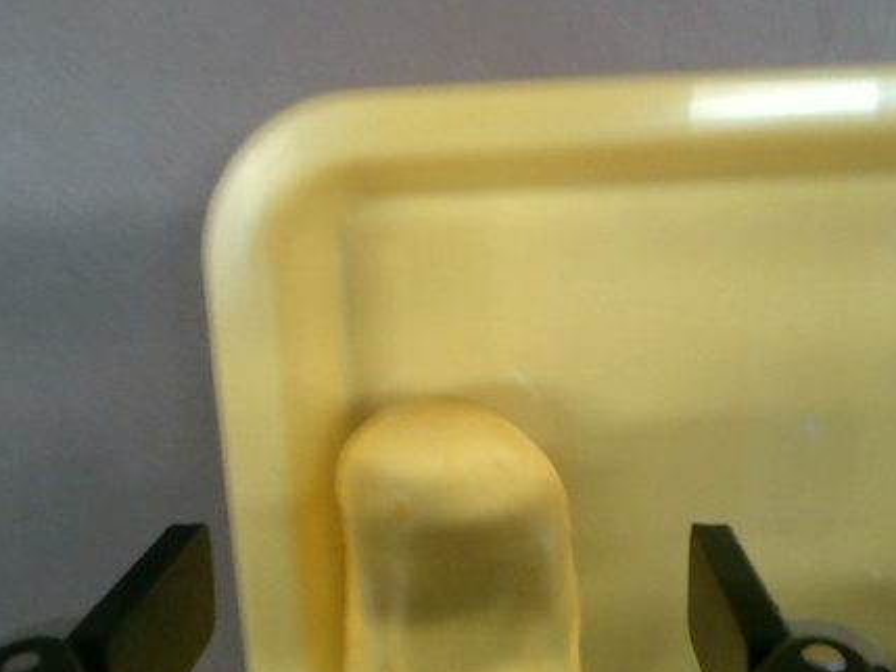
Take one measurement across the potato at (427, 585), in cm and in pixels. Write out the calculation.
True size ≈ 5.7 cm
Edges: (345, 589), (577, 579)
Apparent size = sqrt((577 - 345)^2 + (589 - 579)^2) = 232 px
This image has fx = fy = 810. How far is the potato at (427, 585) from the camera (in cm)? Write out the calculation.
Distance = focal length * true size / apparent size = 810 * 5.7 / 232 = 19.9 cm
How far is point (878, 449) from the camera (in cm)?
22.3
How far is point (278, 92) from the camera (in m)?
0.213
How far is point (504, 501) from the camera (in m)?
0.188
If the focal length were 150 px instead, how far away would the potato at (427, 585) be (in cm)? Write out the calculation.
Distance = focal length * true size / apparent size = 150 * 5.7 / 232 = 3.7 cm
